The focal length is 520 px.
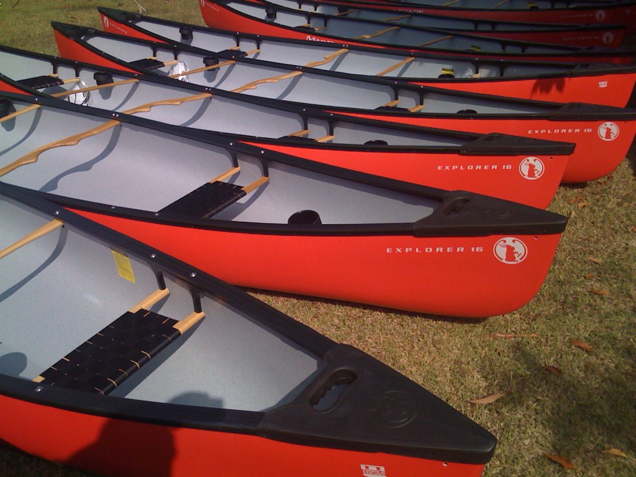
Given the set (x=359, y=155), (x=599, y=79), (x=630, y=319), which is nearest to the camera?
(x=630, y=319)

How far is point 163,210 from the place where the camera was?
409 centimetres

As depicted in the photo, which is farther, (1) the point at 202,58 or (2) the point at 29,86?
(1) the point at 202,58

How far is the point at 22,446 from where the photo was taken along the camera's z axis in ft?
9.28

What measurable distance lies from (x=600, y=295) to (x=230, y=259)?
2895 millimetres

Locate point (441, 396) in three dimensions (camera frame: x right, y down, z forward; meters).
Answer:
(0.78, 0.99, 3.26)

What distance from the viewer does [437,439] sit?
6.55ft

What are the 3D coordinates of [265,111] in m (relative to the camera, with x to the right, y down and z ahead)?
(-0.58, -1.40, 5.71)

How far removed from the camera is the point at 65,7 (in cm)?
1416

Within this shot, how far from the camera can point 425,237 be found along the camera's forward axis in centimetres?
336

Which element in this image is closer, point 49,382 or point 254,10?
point 49,382

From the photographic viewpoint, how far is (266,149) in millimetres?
4496

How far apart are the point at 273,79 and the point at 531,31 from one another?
5.20 meters

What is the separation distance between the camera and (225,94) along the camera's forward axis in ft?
18.8

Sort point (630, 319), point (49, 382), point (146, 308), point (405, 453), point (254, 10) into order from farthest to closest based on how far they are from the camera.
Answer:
point (254, 10), point (630, 319), point (146, 308), point (49, 382), point (405, 453)

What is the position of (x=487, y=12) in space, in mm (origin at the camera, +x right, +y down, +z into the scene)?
(3441, -4590, 10539)

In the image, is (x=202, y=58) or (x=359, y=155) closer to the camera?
(x=359, y=155)

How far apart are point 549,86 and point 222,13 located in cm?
700

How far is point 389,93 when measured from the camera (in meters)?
6.31

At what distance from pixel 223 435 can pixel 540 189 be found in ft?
11.6

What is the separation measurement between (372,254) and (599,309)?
1.85 meters

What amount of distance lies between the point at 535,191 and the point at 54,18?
12.9 m

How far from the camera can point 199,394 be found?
3100mm
